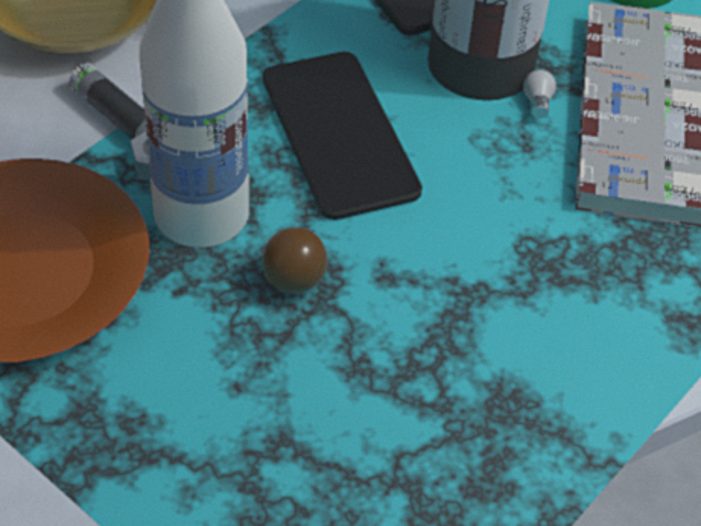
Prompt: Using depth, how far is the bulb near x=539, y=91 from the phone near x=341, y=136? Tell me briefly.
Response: Just about 13.8cm.

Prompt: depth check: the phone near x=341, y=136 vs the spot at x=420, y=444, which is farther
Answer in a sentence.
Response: The farther one is the phone near x=341, y=136.

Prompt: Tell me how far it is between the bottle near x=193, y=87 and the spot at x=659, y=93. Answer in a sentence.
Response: It comes to 34.8cm.

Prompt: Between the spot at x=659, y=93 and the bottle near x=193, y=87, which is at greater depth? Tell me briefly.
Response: the spot at x=659, y=93

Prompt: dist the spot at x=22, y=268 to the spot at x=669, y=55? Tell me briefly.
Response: About 46.2cm apart.

